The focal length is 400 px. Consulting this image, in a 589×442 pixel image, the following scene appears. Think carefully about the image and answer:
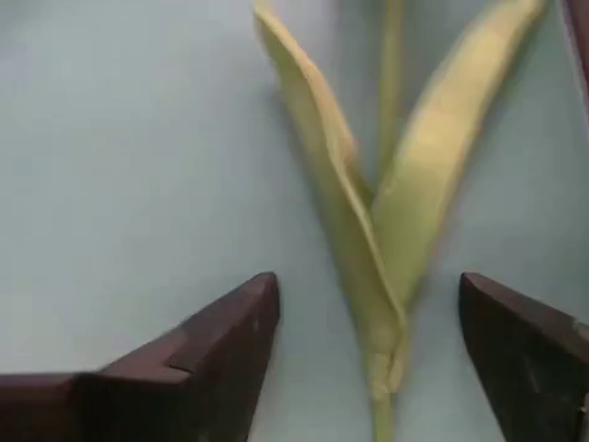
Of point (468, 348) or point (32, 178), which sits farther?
point (32, 178)

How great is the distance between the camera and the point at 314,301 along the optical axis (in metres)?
0.107

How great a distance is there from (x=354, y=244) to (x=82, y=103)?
0.275 feet

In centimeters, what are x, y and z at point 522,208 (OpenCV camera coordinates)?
(6.4, -0.4, 10.5)

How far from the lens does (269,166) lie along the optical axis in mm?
114

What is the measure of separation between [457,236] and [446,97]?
37 millimetres

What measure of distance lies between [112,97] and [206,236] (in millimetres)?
46

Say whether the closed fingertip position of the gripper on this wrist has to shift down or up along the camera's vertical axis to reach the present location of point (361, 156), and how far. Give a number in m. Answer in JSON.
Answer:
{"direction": "up", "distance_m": 0.036}

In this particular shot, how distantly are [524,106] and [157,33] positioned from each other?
105 millimetres

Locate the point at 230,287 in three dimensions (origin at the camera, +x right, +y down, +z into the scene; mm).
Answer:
(-18, 19, 114)

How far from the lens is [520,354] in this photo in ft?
0.235

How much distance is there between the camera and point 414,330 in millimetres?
105

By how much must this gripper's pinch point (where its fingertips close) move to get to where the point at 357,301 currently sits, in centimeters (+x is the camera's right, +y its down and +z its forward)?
(-0.5, 0.2, -0.4)

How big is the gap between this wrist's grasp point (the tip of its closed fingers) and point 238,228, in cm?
4.1

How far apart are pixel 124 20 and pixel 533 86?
0.380 ft

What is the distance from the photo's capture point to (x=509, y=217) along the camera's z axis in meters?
0.105

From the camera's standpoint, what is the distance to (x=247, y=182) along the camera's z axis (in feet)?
0.373

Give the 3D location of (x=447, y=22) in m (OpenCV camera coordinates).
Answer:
(0.044, -0.057, 0.111)

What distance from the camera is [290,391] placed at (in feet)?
0.355

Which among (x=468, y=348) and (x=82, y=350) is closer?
(x=468, y=348)

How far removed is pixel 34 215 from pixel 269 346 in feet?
0.241

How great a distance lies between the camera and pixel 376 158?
10.8 cm

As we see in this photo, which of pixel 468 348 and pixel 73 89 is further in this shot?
pixel 73 89

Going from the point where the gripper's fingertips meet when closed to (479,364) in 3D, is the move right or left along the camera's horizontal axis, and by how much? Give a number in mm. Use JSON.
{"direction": "right", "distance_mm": 22}

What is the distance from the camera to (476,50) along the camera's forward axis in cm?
9.8
